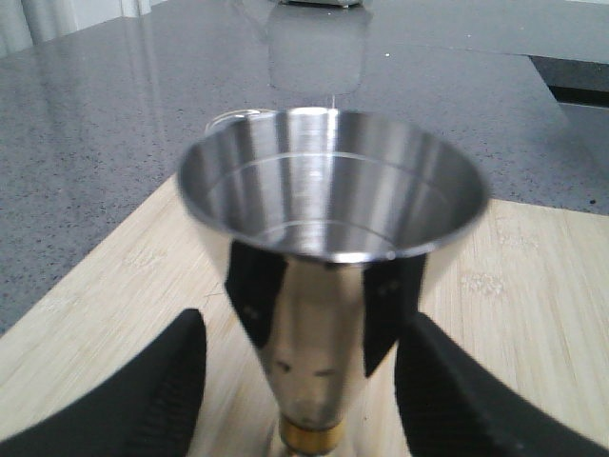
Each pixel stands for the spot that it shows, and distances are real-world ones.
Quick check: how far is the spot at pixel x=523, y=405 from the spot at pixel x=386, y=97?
About 45.1 centimetres, straight-line.
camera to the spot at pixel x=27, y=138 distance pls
It's 38.0 centimetres away.
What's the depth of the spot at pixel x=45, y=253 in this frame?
Roughly 26.0 centimetres.
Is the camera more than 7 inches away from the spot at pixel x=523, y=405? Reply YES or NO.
NO
